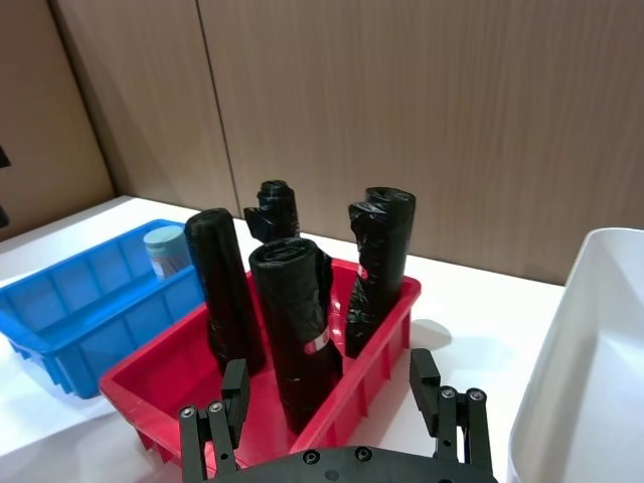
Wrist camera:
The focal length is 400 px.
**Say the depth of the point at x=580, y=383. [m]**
0.341 meters

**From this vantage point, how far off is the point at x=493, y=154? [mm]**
445 millimeters

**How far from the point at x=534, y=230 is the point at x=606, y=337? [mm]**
134 millimeters

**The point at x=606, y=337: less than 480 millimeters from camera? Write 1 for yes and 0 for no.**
1

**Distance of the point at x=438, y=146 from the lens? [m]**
0.476 meters

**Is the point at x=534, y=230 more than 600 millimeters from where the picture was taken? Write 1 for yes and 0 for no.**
0

